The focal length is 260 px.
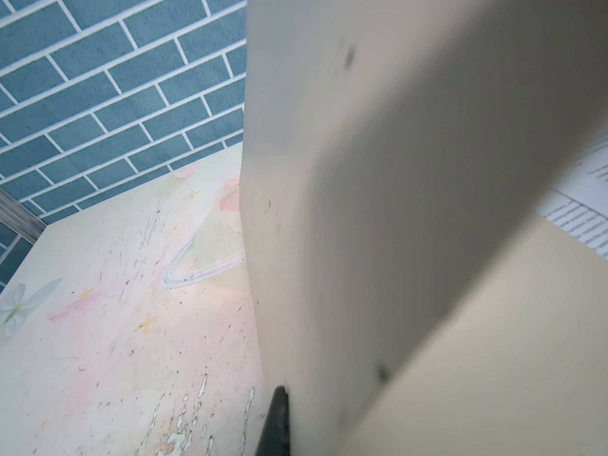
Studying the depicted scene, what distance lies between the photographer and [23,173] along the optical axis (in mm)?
457

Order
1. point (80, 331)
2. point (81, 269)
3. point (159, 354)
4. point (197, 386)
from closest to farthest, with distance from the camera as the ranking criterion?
point (197, 386) → point (159, 354) → point (80, 331) → point (81, 269)

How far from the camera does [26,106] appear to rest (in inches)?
15.99

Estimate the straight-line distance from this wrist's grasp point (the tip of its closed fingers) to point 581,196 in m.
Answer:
0.278

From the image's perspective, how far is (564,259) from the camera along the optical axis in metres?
0.193

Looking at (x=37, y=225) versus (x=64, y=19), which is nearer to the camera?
(x=64, y=19)

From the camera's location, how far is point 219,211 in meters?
0.351

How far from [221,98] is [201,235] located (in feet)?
0.942

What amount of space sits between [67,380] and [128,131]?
1.333 ft

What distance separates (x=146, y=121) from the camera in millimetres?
472

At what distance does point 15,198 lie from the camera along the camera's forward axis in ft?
1.564

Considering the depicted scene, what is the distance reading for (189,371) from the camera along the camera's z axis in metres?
0.205

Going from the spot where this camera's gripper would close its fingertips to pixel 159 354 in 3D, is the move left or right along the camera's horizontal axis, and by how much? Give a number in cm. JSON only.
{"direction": "left", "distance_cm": 13.0}

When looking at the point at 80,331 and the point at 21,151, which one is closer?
the point at 80,331

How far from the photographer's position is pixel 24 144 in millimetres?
434

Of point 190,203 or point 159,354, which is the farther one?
point 190,203

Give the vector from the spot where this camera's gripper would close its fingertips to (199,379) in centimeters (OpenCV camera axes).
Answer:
(-8.0, 6.0, 10.9)

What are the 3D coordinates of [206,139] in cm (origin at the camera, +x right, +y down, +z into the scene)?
(-20.3, -16.7, 52.3)

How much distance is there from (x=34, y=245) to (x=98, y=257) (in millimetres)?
234

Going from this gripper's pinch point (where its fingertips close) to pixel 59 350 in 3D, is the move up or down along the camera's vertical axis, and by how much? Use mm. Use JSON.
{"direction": "down", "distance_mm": 69}

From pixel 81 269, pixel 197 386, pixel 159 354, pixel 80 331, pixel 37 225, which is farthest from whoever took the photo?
pixel 37 225

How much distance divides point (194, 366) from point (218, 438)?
2.32 inches

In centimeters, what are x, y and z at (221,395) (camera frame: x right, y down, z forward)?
(-6.5, 12.2, 18.6)

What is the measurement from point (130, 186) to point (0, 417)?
406 millimetres

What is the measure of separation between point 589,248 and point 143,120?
0.606 metres

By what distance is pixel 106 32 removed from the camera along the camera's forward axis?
0.389m

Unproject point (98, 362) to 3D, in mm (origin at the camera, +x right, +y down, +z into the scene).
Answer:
(-207, 126, 233)
